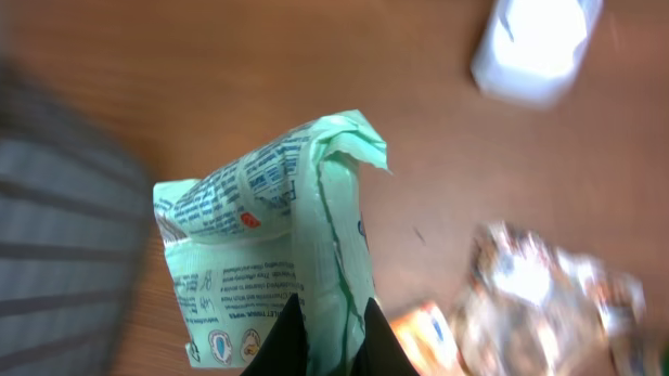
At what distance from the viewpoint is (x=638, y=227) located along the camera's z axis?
0.39 meters

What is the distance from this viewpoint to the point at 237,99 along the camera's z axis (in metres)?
0.45

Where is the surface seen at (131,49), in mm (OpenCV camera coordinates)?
(-281, -192, 483)

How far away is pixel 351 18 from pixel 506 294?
0.39m

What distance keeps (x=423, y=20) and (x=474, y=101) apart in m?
0.13

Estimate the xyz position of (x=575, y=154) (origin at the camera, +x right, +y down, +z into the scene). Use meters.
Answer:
(0.283, -0.040, 0.413)

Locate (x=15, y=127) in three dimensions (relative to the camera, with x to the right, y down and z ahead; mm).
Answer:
(-418, -80, 454)

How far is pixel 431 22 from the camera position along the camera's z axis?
0.47 m

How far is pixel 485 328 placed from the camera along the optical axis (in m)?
0.35

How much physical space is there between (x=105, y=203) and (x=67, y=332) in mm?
147

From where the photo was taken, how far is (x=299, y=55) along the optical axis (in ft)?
1.52

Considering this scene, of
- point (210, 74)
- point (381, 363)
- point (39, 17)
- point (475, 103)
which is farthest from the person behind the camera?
point (39, 17)

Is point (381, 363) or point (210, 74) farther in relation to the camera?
point (210, 74)

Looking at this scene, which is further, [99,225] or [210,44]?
[210,44]

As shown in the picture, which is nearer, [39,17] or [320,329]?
[320,329]

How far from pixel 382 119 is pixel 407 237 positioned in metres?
0.15

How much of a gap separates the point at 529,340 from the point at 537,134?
0.23 metres

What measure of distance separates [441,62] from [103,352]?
0.53 metres

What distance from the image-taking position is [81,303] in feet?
1.27

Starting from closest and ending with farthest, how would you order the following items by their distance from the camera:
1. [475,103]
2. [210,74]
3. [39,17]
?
1. [475,103]
2. [210,74]
3. [39,17]

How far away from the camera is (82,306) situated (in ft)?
1.27

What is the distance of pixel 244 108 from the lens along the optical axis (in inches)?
17.72

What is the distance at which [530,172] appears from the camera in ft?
1.34
